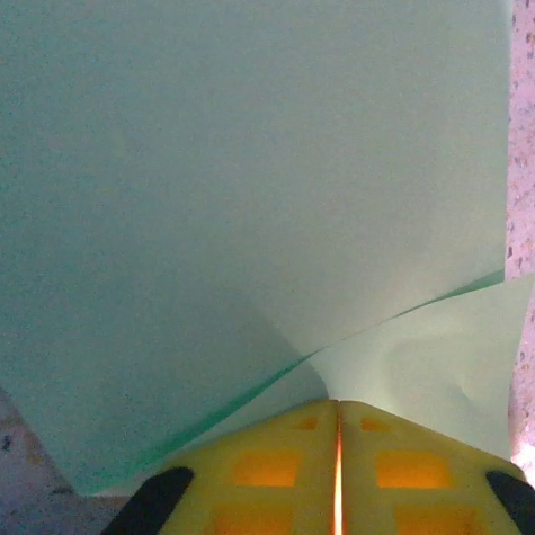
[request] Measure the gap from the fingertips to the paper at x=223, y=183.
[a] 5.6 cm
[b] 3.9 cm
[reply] a
